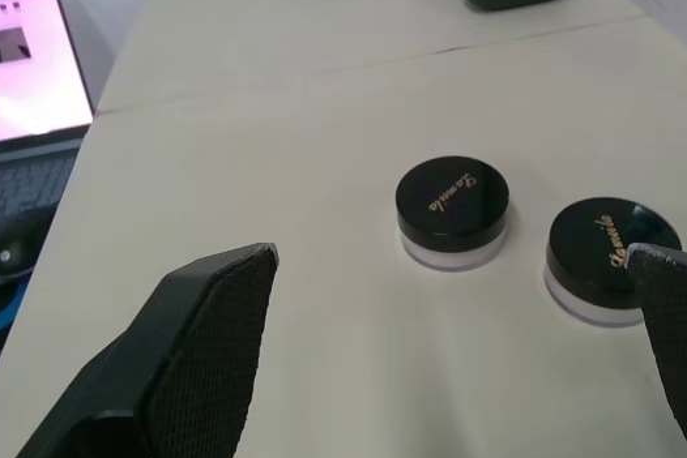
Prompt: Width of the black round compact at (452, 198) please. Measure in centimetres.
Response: Approximately 4.7 centimetres.

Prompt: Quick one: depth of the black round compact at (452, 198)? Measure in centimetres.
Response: About 23.2 centimetres.

